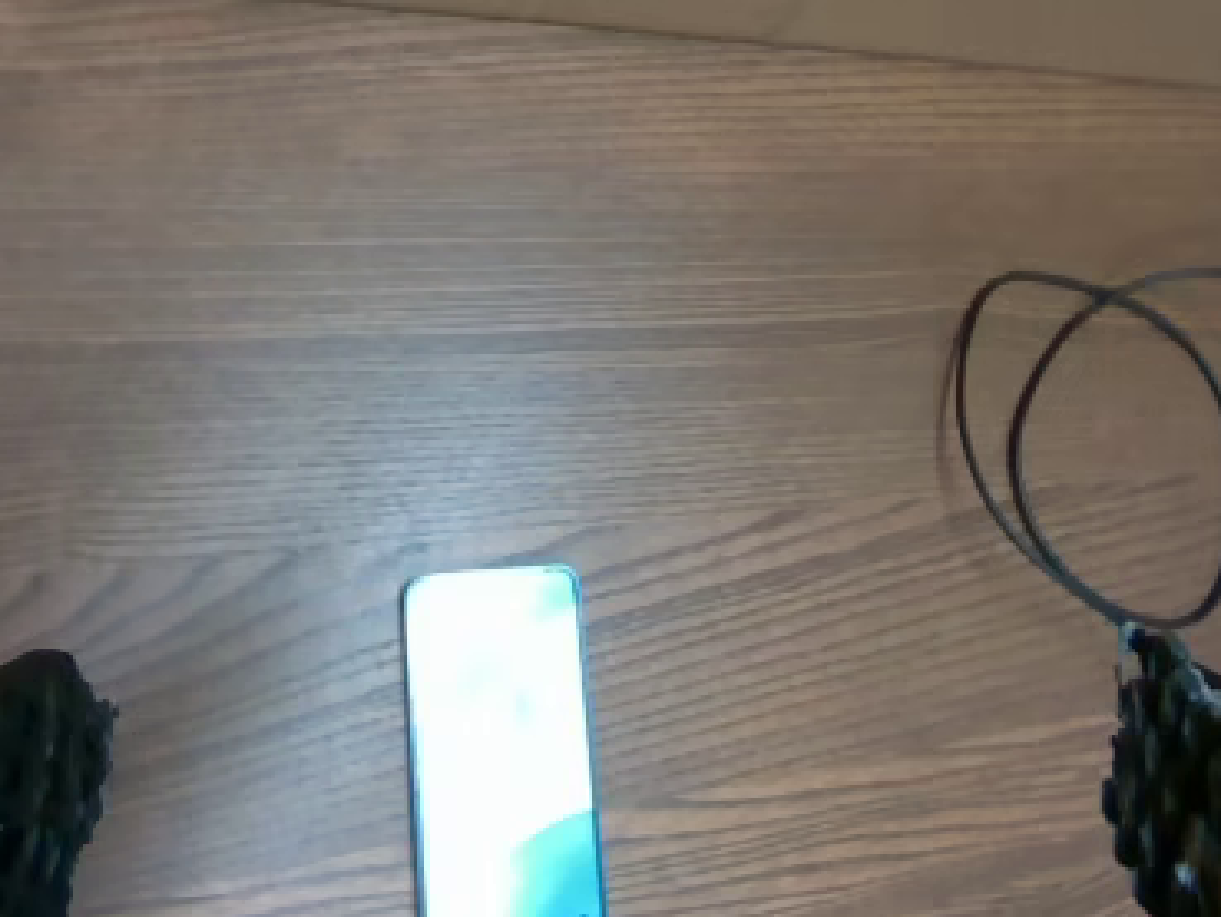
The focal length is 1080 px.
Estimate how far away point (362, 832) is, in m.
0.42
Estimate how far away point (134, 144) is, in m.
0.47
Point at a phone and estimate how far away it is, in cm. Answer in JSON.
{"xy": [494, 620], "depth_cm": 45.7}
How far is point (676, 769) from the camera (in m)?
0.48
